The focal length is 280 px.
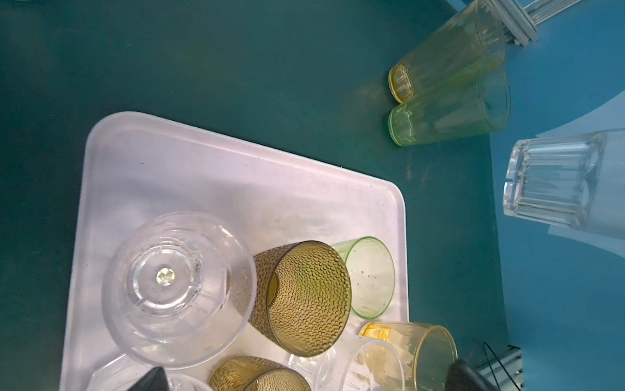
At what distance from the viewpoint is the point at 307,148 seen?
33.3cm

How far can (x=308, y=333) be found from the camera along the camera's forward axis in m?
0.203

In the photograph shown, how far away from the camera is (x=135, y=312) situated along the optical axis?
20.2 cm

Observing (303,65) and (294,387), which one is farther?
(303,65)

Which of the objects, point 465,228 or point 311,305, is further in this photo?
point 465,228

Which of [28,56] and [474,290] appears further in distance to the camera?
[474,290]

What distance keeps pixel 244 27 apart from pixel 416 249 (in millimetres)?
369

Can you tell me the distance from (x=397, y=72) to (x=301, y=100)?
0.189 meters

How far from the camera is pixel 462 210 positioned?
552 mm

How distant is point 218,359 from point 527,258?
692 mm

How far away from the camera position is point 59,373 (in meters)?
0.173

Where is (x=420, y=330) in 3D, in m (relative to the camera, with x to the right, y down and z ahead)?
(0.119, 0.140, 0.300)

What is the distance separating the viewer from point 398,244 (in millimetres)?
411

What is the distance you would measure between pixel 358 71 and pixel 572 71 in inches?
21.71

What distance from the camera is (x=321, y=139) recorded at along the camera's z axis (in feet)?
1.144

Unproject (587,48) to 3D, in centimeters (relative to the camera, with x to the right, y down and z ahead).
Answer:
(57.8, -28.7, 62.3)

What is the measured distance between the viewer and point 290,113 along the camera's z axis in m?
0.325

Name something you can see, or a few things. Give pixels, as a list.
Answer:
- tall yellow-green glass (449, 113)
- tall orange glass (449, 43)
- clear faceted glass (582, 181)
